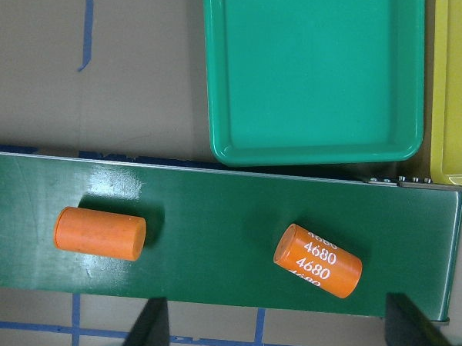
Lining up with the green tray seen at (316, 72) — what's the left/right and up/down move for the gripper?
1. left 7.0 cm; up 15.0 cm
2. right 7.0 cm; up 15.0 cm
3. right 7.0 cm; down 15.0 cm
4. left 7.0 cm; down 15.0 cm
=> 2
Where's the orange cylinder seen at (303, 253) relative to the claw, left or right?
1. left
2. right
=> 2
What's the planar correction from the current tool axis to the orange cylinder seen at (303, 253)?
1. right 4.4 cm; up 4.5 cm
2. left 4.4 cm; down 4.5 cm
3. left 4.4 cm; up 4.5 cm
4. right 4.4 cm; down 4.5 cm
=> 4
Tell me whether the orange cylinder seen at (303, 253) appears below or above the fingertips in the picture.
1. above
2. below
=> 1
